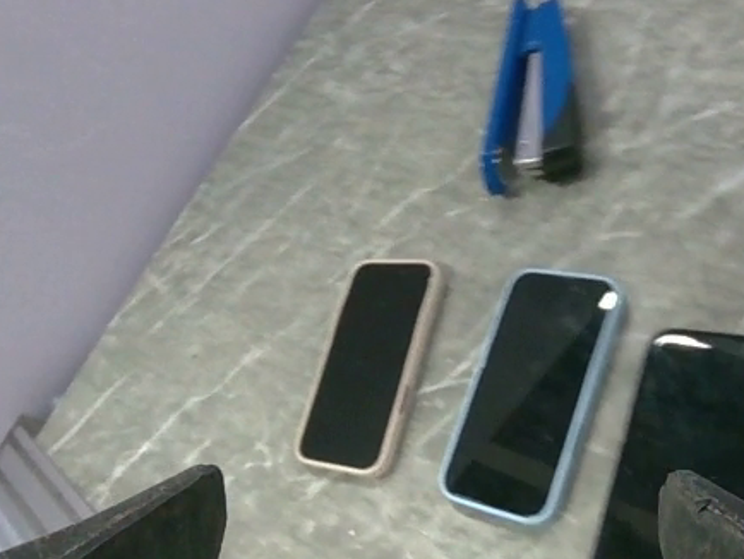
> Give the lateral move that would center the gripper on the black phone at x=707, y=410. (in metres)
0.127 m to the right
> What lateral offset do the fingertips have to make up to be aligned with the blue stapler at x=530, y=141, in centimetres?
4.3 cm to the right
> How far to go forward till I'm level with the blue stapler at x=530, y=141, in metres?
0.354 m
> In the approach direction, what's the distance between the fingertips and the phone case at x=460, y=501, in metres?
0.148 m
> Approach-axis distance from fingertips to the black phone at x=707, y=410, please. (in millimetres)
160 mm
